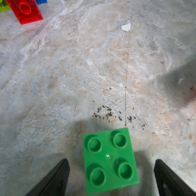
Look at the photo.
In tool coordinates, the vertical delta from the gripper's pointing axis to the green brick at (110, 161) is 0.025 m up.
